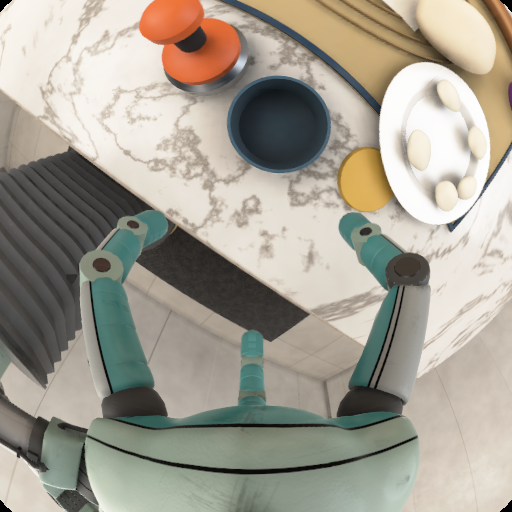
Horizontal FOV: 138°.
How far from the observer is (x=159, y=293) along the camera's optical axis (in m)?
1.335

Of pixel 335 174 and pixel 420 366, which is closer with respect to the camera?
pixel 335 174

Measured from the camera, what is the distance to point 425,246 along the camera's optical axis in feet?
0.849

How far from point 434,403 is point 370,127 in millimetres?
1781

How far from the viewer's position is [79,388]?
63.8 centimetres

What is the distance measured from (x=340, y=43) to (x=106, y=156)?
31.7 cm

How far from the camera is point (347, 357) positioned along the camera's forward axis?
164.7 centimetres

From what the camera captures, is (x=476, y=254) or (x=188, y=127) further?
(x=476, y=254)

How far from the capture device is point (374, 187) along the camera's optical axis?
0.218 metres

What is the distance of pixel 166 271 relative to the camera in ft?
4.013

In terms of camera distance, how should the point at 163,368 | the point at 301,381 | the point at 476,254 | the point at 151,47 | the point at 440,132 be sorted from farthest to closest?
the point at 301,381 → the point at 163,368 → the point at 476,254 → the point at 440,132 → the point at 151,47

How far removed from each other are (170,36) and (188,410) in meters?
1.391

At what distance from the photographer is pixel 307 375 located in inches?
71.55

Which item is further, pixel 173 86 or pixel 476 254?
pixel 476 254

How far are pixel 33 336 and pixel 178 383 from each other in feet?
3.544

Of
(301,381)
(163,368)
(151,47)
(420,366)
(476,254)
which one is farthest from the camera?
(301,381)

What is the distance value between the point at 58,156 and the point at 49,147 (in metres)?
0.946

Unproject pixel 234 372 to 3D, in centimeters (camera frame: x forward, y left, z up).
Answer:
(137.1, 15.4, -83.7)

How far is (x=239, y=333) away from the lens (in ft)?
4.900

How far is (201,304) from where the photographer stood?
53.05 inches

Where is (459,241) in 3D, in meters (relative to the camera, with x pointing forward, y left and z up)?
(0.248, -0.351, 0.025)

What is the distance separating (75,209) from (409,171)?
1.996ft

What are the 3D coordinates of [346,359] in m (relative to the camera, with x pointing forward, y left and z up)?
(1.665, -0.824, -0.943)
